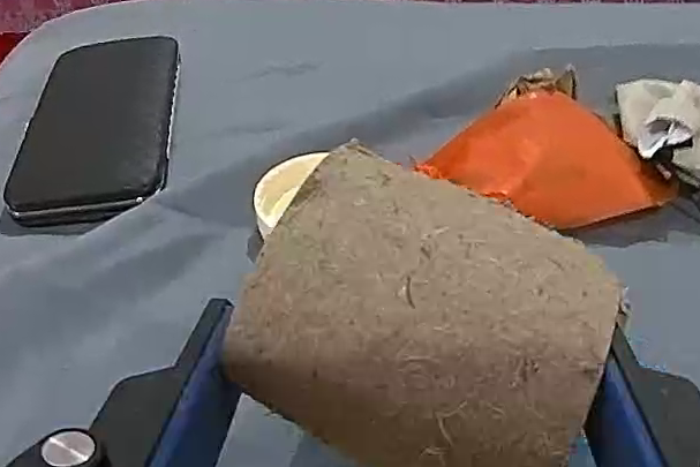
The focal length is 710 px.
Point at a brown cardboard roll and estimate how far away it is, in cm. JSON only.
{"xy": [421, 339], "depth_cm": 10.1}
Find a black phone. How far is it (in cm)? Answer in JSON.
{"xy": [98, 132], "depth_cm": 33.6}
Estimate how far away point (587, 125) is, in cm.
31.2
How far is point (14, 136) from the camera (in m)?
0.357
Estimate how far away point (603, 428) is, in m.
0.095
